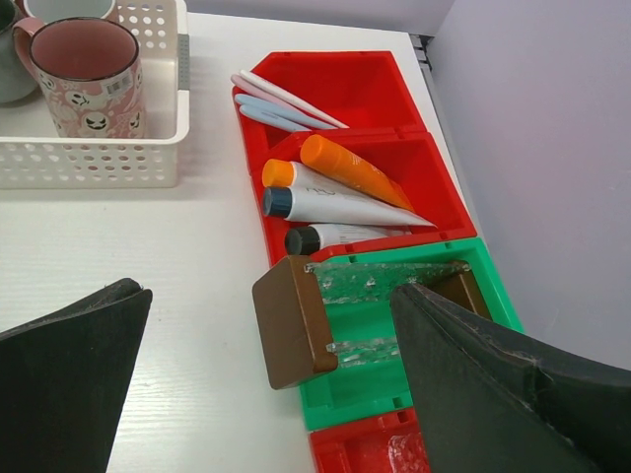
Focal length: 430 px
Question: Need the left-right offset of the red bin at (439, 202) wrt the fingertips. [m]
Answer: right by 0.161 m

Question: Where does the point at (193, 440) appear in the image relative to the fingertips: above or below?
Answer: below

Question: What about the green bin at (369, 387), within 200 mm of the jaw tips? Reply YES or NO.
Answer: NO

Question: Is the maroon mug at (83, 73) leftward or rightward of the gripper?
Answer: left

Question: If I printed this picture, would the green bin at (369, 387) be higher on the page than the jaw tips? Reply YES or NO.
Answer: NO

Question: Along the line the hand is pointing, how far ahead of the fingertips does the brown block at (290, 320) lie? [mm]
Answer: about 53 mm

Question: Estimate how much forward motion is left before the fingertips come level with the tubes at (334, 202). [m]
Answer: about 0.186 m

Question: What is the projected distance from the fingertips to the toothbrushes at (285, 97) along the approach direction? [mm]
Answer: about 330 mm

